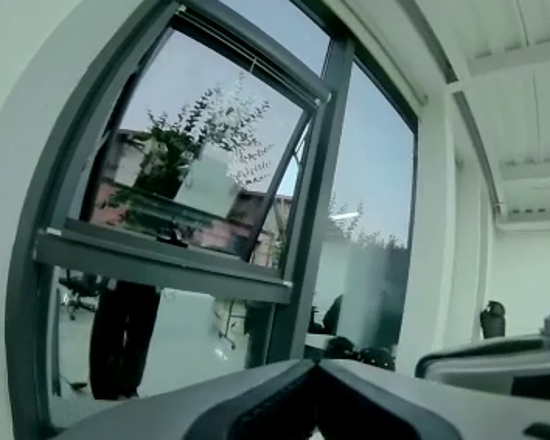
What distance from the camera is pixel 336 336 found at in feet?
3.17

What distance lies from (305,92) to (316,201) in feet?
1.52

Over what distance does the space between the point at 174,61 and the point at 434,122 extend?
5.236 feet

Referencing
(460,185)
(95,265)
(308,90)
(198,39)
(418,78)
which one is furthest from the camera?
(460,185)

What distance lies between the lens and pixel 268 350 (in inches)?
32.17

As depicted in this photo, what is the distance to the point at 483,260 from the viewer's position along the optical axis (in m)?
2.11

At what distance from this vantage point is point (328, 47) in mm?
1139

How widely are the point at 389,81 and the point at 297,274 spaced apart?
131.7cm

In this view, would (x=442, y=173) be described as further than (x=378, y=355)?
Yes

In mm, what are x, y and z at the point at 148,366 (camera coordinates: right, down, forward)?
(-428, 461, 651)

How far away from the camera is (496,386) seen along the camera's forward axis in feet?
0.22

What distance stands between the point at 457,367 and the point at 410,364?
1384mm

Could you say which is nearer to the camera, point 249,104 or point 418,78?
point 249,104

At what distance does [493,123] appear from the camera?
5.242 feet

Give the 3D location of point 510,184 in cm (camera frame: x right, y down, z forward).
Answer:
(282.6, -51.6, 201.5)

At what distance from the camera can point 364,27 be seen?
108.2cm

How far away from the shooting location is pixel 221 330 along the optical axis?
0.79 meters

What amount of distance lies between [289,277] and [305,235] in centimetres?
16.0

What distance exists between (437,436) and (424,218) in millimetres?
1508

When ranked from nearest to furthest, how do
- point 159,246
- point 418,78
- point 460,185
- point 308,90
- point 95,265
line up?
point 95,265
point 159,246
point 308,90
point 418,78
point 460,185

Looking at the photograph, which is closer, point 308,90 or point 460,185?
point 308,90

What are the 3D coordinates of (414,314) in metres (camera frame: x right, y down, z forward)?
(0.797, 0.548, 1.139)

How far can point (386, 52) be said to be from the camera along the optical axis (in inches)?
46.79
